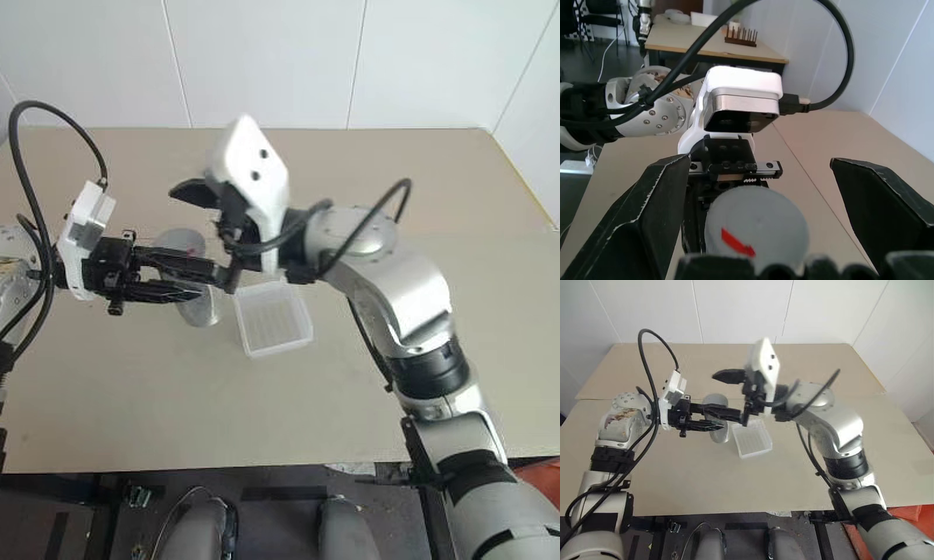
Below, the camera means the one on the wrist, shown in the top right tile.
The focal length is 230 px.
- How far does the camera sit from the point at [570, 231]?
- 301 millimetres
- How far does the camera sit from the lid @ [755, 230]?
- 105 millimetres
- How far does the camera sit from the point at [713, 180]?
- 156 millimetres
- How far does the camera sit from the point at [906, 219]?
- 62 millimetres
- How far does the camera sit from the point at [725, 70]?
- 125 millimetres
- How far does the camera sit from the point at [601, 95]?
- 213 millimetres
